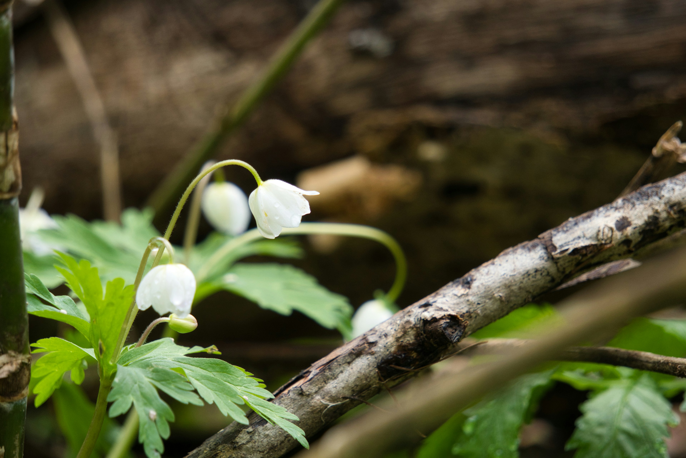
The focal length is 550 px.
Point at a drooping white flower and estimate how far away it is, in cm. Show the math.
Location: (278, 207)
Opposite edges: (254, 216), (316, 191)
Apparent size = sqrt((316 - 254)**2 + (216 - 191)**2) = 67 px
Real size ~ 1.3 cm
Depth = focal length * real size / apparent size = 550 * 1.3 / 67 = 10.7 cm
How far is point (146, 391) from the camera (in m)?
0.095
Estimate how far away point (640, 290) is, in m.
0.072
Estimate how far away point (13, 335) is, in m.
0.092
